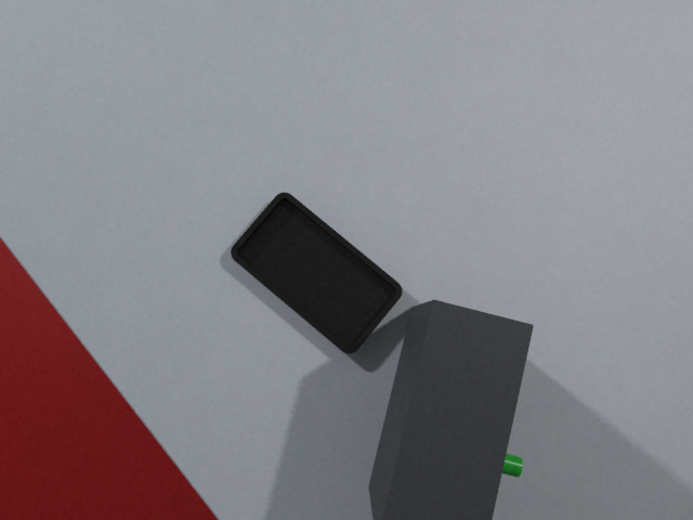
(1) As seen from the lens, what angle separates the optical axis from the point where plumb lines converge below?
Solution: 7°
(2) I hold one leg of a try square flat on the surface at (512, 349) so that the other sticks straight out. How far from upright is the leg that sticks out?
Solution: 0°
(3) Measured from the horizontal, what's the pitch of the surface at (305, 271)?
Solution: 0°
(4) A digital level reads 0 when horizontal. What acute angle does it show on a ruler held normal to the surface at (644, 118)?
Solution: 90°
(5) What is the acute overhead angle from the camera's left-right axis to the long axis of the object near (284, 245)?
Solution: 40°
